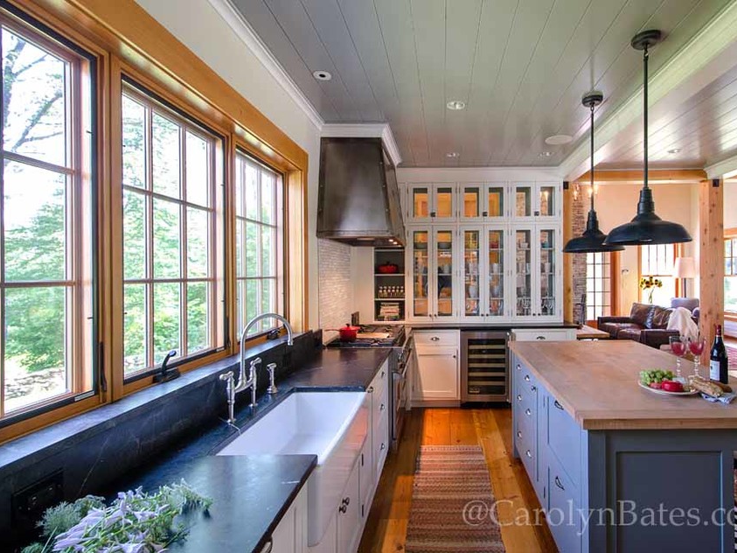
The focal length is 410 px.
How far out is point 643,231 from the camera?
6.65ft

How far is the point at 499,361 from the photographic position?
14.4 ft

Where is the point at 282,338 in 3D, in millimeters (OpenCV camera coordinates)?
(-550, 400, 2674)

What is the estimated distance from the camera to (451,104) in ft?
9.55

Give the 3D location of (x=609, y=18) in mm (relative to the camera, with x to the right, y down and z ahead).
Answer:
(1152, -1226, 1883)

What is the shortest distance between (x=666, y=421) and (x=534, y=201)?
11.3 feet

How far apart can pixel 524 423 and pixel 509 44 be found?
7.67 ft

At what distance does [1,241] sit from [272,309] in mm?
1797

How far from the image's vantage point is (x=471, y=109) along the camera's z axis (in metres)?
3.00

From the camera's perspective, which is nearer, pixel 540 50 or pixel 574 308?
pixel 540 50

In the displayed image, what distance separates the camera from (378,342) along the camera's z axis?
3.43m

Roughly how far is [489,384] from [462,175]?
7.74 feet

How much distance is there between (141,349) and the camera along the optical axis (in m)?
1.59

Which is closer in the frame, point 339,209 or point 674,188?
point 339,209

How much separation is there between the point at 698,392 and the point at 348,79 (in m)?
2.53

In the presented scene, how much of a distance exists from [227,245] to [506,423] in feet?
10.4

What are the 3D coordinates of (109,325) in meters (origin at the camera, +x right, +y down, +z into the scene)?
(-0.83, 0.16, 1.35)

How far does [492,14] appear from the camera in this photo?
1.87 meters

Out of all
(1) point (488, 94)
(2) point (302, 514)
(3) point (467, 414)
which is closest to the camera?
(2) point (302, 514)

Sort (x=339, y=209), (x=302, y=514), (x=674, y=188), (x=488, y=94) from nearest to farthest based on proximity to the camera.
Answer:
(x=302, y=514) < (x=488, y=94) < (x=339, y=209) < (x=674, y=188)

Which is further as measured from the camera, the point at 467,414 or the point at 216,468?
the point at 467,414

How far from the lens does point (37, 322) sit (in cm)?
119

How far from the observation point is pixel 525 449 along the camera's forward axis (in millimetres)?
2723
